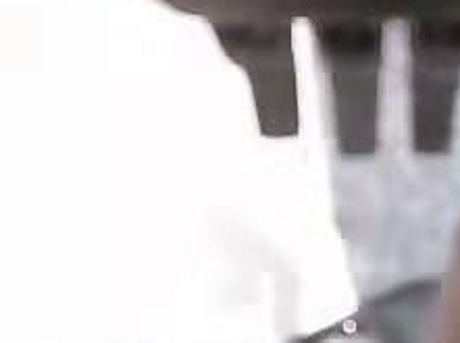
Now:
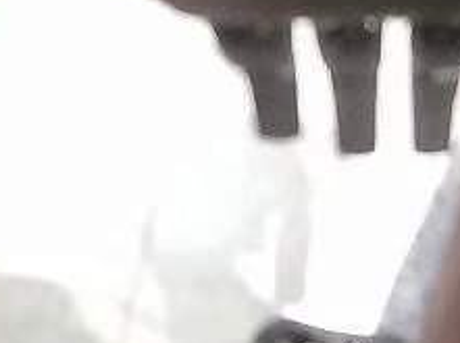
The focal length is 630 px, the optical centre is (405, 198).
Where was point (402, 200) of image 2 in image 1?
hidden
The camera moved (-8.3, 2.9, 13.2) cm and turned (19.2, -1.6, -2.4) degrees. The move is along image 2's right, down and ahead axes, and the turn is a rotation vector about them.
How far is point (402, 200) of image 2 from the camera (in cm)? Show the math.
Match in image 1: hidden, so can't triangulate
Estimated depth ≈ 53.5 cm
